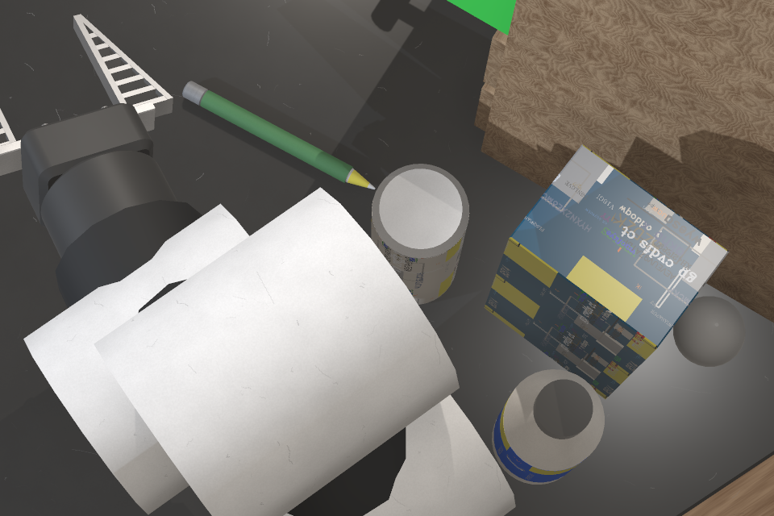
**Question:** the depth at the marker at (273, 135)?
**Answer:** ~100.3cm

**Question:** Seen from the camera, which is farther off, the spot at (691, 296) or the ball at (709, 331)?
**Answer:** the ball at (709, 331)

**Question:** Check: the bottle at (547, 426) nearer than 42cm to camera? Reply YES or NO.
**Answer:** NO

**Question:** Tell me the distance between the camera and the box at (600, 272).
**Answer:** ~81.1cm

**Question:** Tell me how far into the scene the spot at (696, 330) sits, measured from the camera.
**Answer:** ~94.9cm

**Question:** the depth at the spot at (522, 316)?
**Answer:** ~94.1cm

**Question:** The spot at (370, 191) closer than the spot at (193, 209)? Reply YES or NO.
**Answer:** NO

